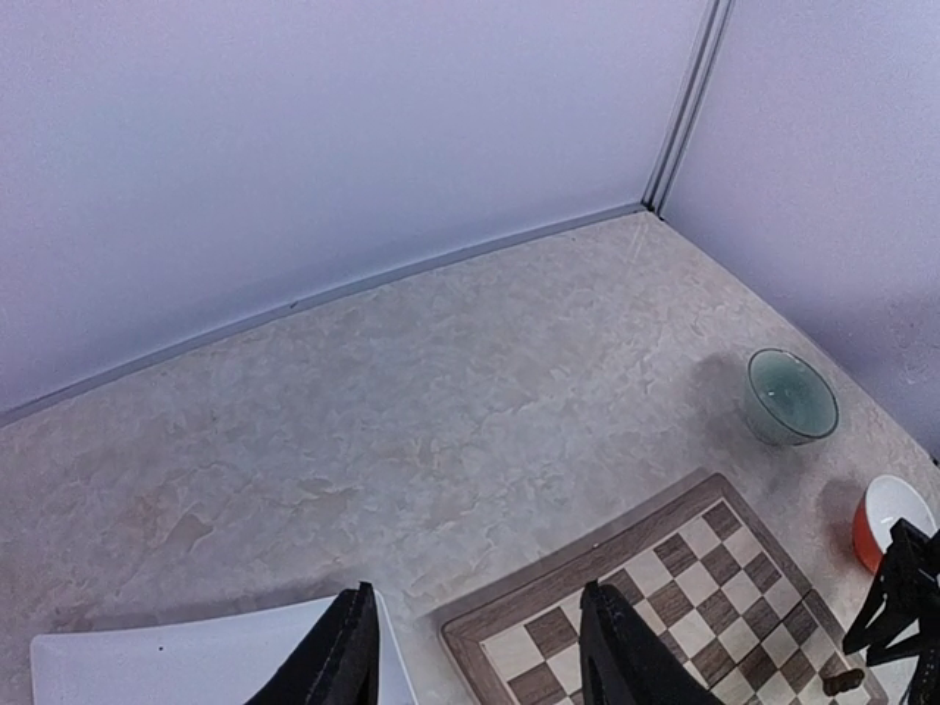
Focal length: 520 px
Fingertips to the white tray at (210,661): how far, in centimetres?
31.0 centimetres

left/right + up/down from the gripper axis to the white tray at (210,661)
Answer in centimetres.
left 18.2 centimetres; down 23.0 centimetres

